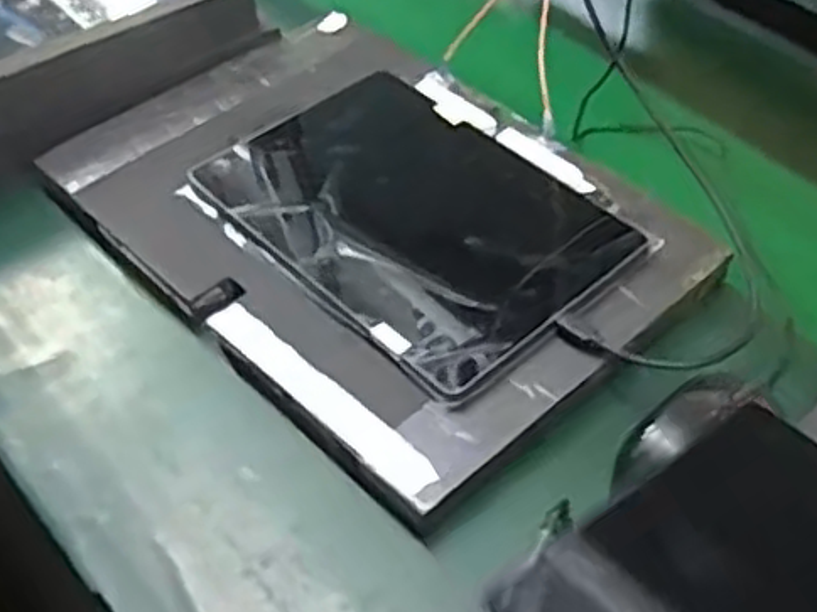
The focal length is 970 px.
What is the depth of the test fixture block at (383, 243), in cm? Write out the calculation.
Endpoints: (43, 160), (723, 277)
Physical size ≈ 44.9 cm
Apparent size = √((723 − 43)² + (277 − 160)²) = 690 px
Depth = focal length × physical size / apparent size = 970 × 44.9 / 690 = 63.1 cm
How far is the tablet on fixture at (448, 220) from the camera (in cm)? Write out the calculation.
Endpoints: (193, 173), (647, 243)
Physical size ≈ 29.2 cm
Apparent size = √((647 − 193)² + (243 − 173)²) = 459 px
Depth = focal length × physical size / apparent size = 970 × 29.2 / 459 = 61.7 cm
